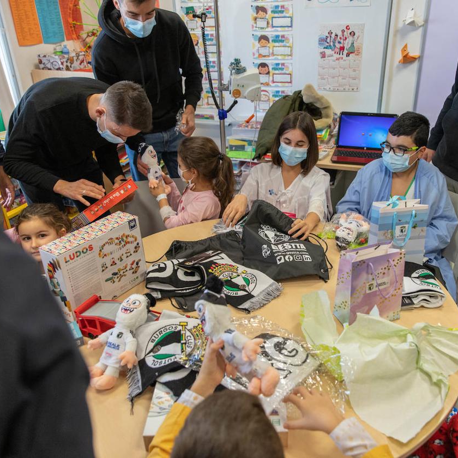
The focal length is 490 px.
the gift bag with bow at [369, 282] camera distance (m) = 1.28
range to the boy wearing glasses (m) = 1.97
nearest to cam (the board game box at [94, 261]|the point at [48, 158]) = board game box at [94, 261]
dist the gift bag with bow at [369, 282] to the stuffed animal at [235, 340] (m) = 0.46
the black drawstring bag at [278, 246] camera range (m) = 1.60
